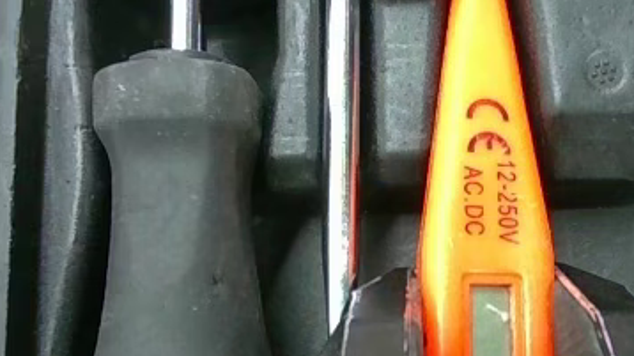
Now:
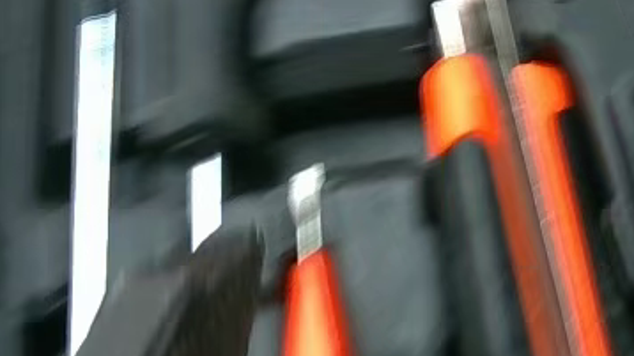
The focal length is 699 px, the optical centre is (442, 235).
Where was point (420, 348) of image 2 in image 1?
[623, 65]
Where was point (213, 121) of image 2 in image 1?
out of view
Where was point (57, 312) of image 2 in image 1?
out of view
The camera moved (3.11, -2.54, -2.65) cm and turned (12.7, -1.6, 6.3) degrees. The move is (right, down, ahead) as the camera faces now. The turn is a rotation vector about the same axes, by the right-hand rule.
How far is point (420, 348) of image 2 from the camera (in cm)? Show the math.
In image 1: (623, 65)
Lens distortion: small
With the camera's turn undone = (623, 65) rotated by (-12.7, 1.6, -6.3) degrees = (627, 203)
Disparity in x = 627 - 420 = 207 px
Pixels from centre = 627 - 442 = 185 px
Depth = (focal length * move right - pixels from centre * move ahead) / disparity = (699 * 3.11 - 185 * (-2.65)) / 207 = (2173.89 - (-490.25)) / 207 = 2664.14 / 207 = 12.9 cm
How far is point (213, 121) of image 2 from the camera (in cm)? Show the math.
In image 1: out of view, so can't triangulate
Depth ~ 14.0 cm
